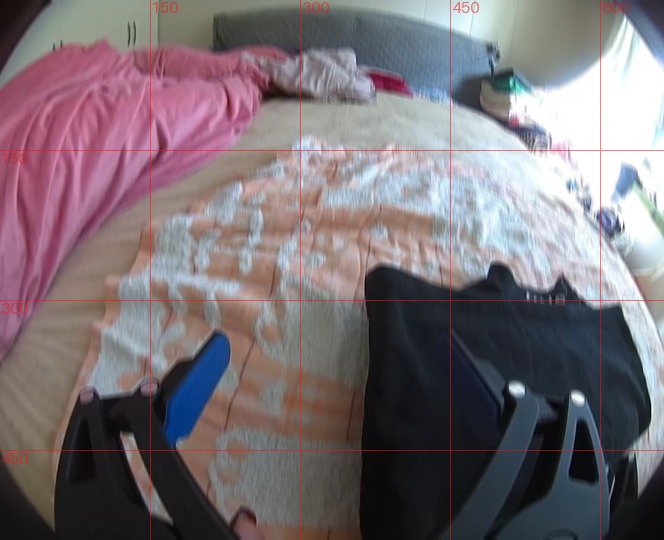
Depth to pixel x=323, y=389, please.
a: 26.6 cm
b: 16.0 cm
b: 16.0 cm
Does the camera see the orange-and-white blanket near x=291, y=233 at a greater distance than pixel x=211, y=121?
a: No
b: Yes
a: No
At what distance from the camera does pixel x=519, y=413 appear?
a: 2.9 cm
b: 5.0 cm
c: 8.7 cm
b: 5.0 cm
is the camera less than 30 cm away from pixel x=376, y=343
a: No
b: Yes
b: Yes
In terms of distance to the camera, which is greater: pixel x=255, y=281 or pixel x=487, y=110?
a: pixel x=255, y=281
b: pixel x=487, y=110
b: pixel x=487, y=110
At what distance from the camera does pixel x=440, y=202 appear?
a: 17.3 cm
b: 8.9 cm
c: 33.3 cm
c: 33.3 cm
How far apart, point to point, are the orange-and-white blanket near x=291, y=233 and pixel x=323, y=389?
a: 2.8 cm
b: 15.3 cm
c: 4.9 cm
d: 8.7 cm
b: 15.3 cm
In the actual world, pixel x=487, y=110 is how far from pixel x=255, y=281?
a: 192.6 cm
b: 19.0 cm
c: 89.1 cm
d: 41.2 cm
a: 192.6 cm
